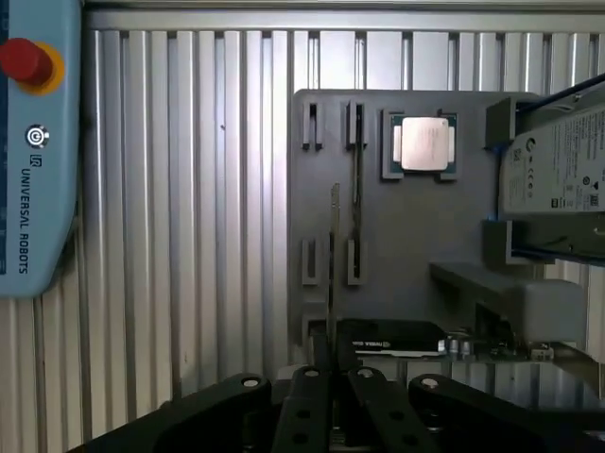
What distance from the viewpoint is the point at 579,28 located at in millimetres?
310

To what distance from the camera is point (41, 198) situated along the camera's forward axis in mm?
271

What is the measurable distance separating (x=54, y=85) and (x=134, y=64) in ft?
0.224

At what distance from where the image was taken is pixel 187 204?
0.315 m

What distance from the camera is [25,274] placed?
278 millimetres

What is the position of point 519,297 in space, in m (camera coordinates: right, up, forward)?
(0.106, -0.033, 0.180)

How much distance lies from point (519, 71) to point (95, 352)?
43.7 cm

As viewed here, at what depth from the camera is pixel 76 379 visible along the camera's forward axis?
12.64 inches

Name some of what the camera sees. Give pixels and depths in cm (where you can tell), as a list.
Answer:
- ram (333, 256)
- red button (25, 60): 24.8 cm
- processor chip (424, 143): 29.2 cm
- grey fixture tray (406, 237): 30.9 cm
- empty slotted holder (319, 130): 30.1 cm
- slatted table (190, 237): 31.6 cm

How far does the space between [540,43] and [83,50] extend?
0.385 meters

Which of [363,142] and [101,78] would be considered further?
[101,78]

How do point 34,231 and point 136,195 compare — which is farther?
point 136,195

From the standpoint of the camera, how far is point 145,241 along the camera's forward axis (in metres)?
0.316

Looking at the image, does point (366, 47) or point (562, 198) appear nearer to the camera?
point (562, 198)

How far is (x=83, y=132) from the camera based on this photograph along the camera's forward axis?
0.312 metres

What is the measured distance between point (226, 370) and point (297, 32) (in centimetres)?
29.5

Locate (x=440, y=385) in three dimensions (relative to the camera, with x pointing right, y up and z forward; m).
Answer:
(0.037, -0.042, 0.099)

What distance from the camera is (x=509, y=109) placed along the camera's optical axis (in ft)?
0.877
